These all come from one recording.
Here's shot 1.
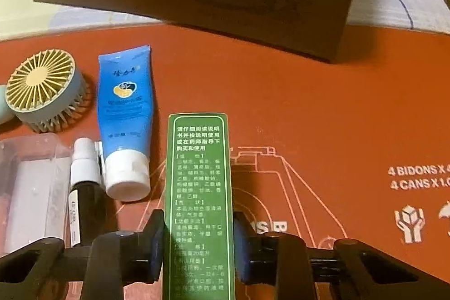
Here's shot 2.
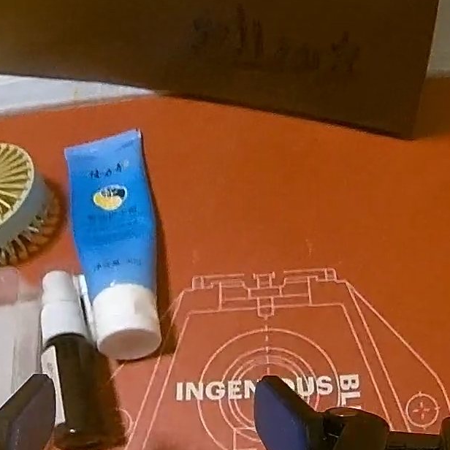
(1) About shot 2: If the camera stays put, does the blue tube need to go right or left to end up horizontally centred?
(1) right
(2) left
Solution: (1)
